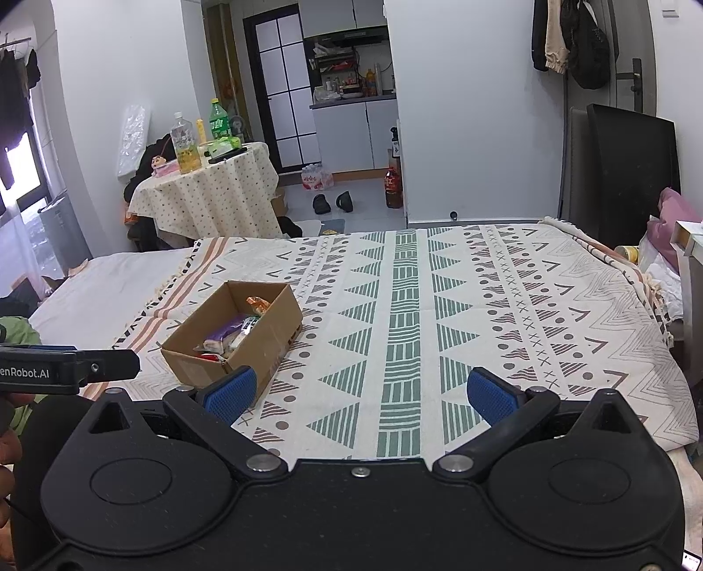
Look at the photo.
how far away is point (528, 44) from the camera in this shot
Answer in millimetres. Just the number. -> 1151
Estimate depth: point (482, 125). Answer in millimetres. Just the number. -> 1483
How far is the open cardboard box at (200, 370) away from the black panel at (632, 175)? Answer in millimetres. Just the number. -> 1077
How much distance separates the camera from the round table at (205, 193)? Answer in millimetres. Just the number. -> 1016
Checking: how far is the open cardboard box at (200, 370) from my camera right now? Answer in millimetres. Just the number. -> 423
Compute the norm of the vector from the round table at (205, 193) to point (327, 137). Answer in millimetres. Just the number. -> 2050
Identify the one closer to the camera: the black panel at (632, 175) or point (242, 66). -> black panel at (632, 175)
